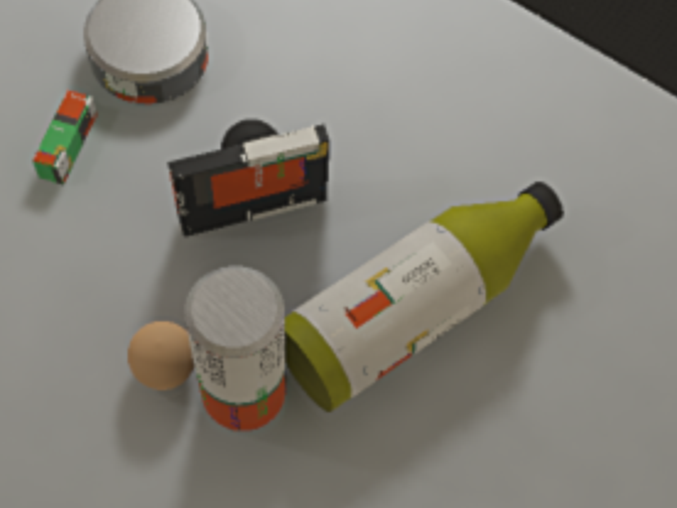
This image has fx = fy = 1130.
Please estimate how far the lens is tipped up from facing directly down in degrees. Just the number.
27
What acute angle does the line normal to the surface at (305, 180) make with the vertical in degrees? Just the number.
90
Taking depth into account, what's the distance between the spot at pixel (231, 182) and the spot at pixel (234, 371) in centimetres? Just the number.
15.7
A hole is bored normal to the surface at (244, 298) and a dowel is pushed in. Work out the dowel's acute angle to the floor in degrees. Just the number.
90
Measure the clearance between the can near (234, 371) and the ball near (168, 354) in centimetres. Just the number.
0.5
